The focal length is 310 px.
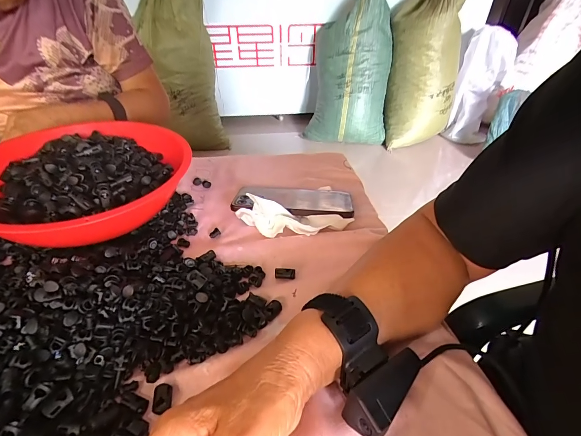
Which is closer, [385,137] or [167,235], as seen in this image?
[167,235]

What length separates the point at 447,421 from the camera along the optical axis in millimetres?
238

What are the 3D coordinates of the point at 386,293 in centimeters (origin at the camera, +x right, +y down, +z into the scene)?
(8.0, 6.3, 26.1)

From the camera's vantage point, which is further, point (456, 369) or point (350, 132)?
point (350, 132)

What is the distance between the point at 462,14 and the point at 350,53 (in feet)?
1.710

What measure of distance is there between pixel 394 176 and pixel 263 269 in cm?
150.2

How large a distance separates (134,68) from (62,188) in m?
0.412

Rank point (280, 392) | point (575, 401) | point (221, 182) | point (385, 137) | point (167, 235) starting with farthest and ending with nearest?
point (385, 137) → point (221, 182) → point (167, 235) → point (575, 401) → point (280, 392)

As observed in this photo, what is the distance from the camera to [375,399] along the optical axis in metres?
0.215

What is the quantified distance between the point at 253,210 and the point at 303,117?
167.7 centimetres

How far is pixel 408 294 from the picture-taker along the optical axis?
0.270m

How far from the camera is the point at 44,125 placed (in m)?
0.510

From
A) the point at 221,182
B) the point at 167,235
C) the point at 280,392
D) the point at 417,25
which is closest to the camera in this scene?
the point at 280,392

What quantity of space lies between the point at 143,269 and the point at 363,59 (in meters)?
1.561

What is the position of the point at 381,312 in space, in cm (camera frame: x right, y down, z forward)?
(7.5, 7.7, 25.6)

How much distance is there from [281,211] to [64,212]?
0.770 feet

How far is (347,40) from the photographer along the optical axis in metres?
1.548

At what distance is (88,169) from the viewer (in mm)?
348

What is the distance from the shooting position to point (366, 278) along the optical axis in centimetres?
27.4

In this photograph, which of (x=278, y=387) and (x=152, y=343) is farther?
(x=152, y=343)

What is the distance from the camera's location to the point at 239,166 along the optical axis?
52.8cm

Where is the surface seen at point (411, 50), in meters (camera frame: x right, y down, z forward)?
(0.580, -0.800, 1.496)

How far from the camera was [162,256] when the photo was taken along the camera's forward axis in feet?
1.161
